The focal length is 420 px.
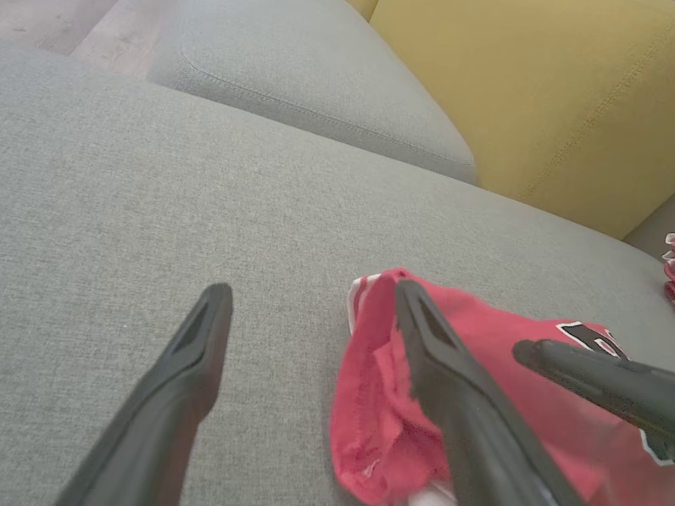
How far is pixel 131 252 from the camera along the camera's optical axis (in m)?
0.21

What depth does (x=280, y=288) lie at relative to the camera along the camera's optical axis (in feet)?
0.78

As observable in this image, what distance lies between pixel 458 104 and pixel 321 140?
59.6 centimetres

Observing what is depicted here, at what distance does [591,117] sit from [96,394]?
0.75 m

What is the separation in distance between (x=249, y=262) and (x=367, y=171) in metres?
0.21

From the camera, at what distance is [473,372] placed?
0.08 m

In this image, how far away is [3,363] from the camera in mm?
150

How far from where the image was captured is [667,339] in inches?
16.37

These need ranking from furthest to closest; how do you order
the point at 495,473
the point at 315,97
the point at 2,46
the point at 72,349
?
the point at 315,97 → the point at 2,46 → the point at 72,349 → the point at 495,473

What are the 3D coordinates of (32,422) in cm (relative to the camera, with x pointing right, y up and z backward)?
(-11.3, -6.3, -14.2)

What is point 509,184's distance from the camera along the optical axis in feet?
2.50

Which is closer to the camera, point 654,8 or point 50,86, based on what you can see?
point 50,86

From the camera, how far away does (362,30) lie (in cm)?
107.1

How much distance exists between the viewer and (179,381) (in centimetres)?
7.3

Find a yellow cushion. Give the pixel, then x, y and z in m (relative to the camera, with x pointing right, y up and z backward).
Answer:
(558, 80), at (0.365, 0.287, -0.703)

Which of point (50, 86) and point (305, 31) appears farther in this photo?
point (305, 31)

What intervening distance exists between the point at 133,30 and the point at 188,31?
1.04m

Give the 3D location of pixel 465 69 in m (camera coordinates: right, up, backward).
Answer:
(0.281, 0.408, -0.933)
